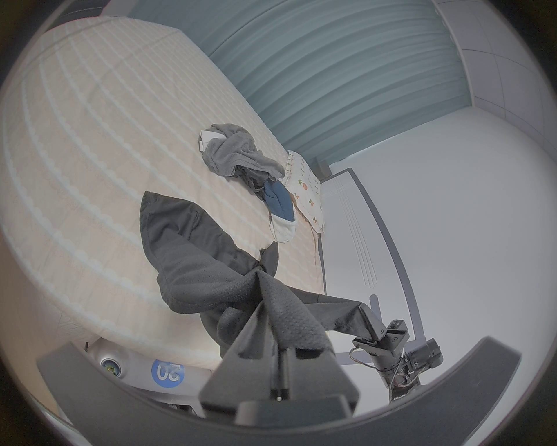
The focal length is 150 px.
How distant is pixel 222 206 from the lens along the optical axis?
427 millimetres

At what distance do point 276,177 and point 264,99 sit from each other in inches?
47.51

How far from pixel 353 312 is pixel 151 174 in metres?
0.487

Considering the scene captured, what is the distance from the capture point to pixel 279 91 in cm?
113.9

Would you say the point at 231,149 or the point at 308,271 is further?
the point at 308,271

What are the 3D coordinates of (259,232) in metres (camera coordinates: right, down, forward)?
(-0.064, 0.034, 0.532)

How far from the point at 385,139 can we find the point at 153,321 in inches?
84.18

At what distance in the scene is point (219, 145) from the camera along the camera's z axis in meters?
0.420

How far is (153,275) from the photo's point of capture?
21.4cm

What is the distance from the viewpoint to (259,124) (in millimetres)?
1002

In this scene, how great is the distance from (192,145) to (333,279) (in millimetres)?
892

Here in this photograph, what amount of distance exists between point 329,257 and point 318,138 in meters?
1.290

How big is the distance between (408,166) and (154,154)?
5.043ft

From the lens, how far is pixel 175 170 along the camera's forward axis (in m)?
0.326

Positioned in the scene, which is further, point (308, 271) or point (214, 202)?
point (308, 271)

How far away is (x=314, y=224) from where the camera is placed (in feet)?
3.284

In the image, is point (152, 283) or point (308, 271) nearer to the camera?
point (152, 283)

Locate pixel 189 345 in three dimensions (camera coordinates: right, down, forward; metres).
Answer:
(-0.167, 0.232, 0.208)

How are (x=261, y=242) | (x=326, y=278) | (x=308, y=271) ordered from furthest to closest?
(x=326, y=278) > (x=308, y=271) > (x=261, y=242)

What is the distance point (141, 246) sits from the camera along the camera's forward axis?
21.3 centimetres

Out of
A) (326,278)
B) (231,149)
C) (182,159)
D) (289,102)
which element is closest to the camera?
(182,159)

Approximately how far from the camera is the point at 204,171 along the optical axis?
40.8 cm

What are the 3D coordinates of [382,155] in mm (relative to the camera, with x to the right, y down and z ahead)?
(1021, -655, 1209)
